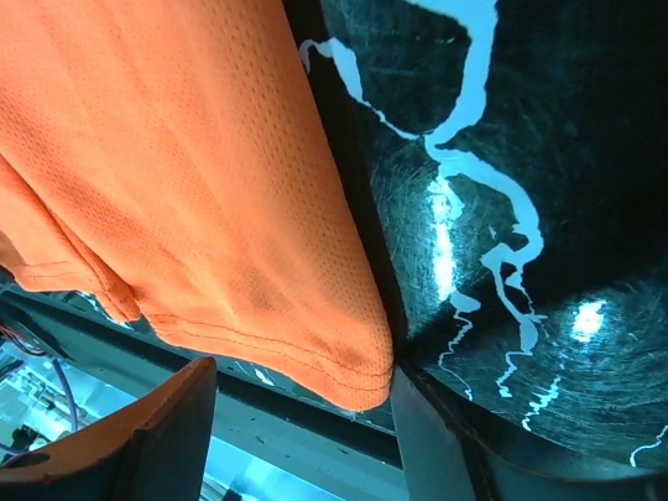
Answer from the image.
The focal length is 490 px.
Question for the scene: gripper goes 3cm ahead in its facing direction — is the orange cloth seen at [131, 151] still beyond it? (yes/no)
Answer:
no
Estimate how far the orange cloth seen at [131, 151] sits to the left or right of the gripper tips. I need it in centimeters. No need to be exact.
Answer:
left 4cm
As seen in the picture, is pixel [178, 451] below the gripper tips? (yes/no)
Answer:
yes
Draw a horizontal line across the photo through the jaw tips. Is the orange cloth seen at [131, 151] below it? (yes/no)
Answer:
no
